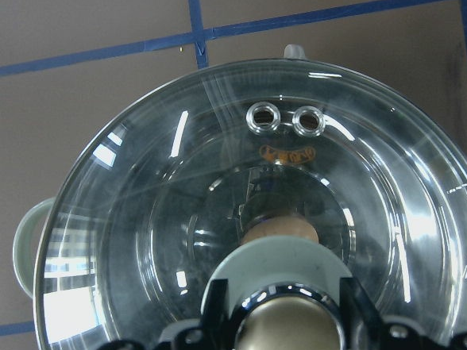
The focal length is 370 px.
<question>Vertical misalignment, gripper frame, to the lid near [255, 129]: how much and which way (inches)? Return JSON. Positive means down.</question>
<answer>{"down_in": -2.9}</answer>
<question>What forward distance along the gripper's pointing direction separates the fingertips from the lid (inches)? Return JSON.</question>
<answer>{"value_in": 3.4}</answer>
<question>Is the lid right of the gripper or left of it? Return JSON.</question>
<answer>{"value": "left"}</answer>
